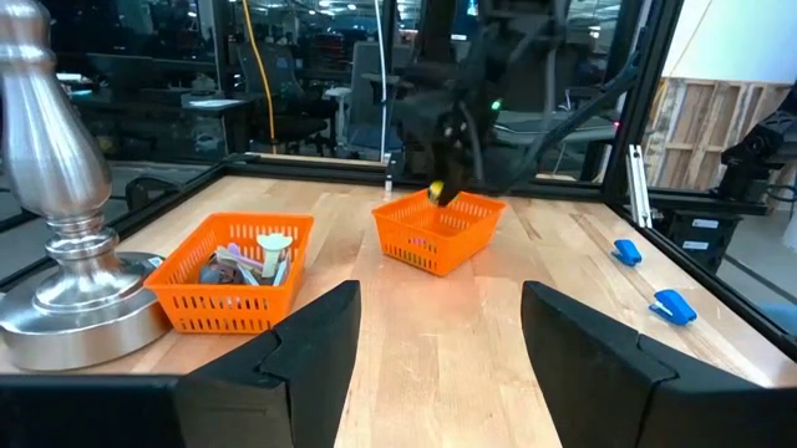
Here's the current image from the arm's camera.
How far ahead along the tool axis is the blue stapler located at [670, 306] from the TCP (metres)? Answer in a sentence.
Along where the gripper points, the separation between its tips and the blue stapler located at [670, 306] is 0.268 metres.
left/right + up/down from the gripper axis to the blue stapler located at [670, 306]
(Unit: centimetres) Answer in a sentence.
Move the gripper 26.8 centimetres to the right and 16.4 centimetres down.
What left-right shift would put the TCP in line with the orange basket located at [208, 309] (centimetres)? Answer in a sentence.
The lateral shift required before the jaws line up with the orange basket located at [208, 309] is 17.0 centimetres to the left.
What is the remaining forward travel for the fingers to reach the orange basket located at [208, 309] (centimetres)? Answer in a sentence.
Measured along the approach axis, the fingertips are short of the orange basket located at [208, 309] by 19.1 centimetres.
